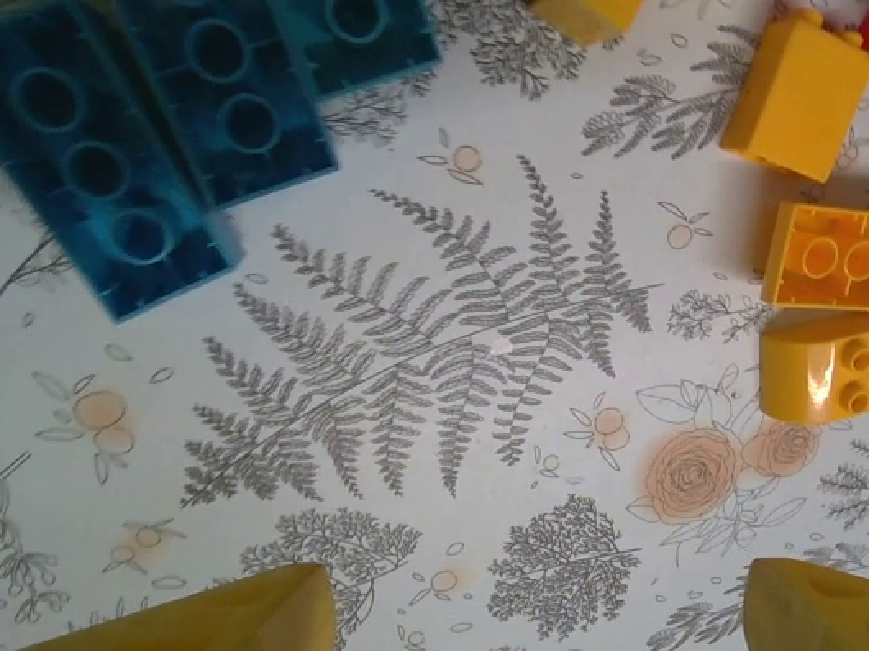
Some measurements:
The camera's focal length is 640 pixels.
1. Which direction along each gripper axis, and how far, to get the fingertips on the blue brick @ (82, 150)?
Left by 4.0 inches / up by 2.0 inches / forward by 3.0 inches
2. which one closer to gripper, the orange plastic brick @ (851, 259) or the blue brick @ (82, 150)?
The blue brick
